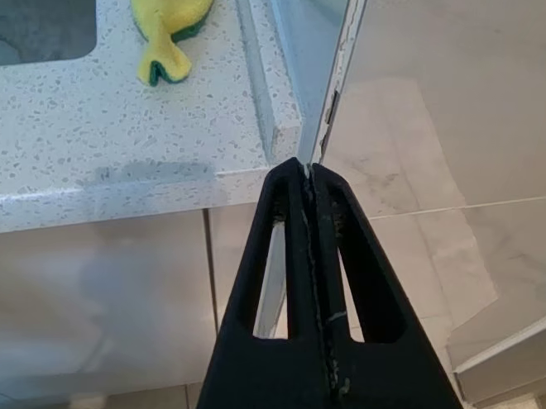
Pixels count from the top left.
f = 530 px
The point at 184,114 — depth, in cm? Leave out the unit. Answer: 33.4
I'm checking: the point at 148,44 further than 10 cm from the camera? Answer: yep
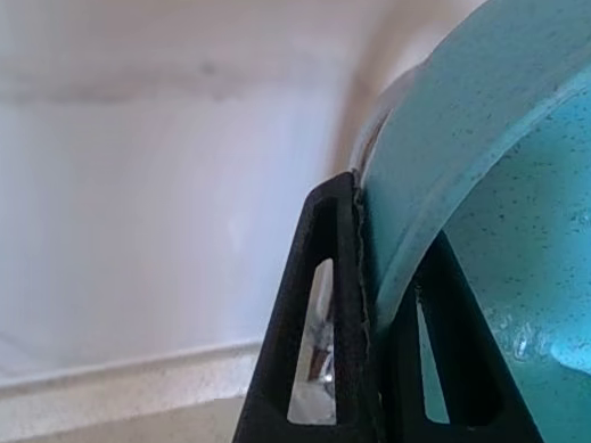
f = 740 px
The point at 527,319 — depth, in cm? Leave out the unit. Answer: 16.2
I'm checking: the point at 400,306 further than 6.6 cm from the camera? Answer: yep
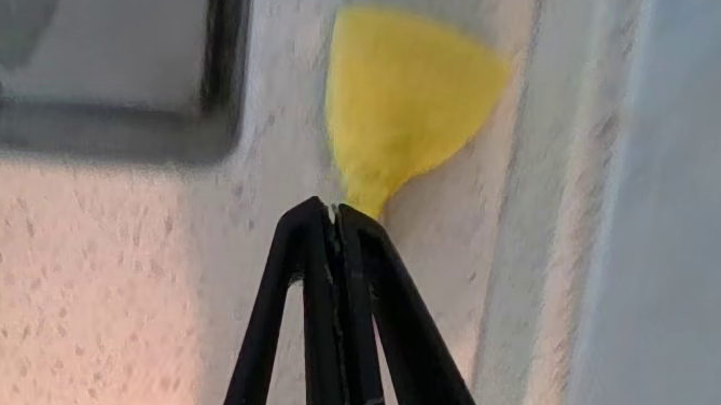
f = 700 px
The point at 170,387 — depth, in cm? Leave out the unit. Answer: 26.3
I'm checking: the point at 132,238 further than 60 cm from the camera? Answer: nope
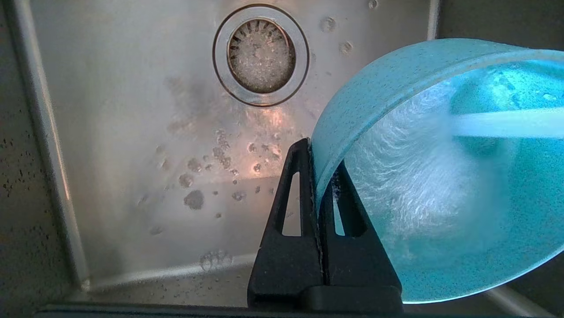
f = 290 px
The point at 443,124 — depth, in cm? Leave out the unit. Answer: 14.5
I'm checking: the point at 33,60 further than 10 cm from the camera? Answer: yep
